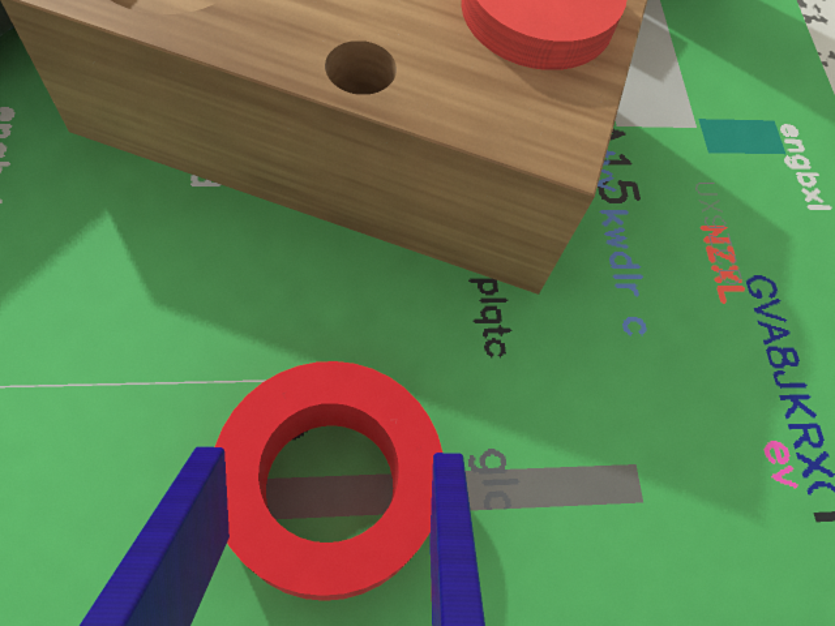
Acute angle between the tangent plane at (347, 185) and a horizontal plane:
90 deg
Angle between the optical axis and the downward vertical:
26 deg
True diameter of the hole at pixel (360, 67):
1.8 cm
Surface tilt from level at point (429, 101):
0 deg
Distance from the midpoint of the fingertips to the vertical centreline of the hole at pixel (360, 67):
11.1 cm
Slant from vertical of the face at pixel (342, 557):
90 deg
